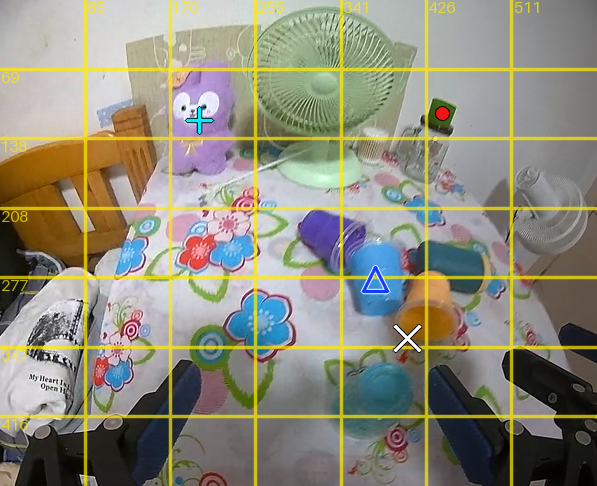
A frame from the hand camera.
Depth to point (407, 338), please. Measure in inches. 12.9
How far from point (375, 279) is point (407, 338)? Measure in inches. 3.5
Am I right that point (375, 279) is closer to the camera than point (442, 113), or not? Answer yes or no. yes
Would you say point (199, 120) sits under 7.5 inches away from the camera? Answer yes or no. no
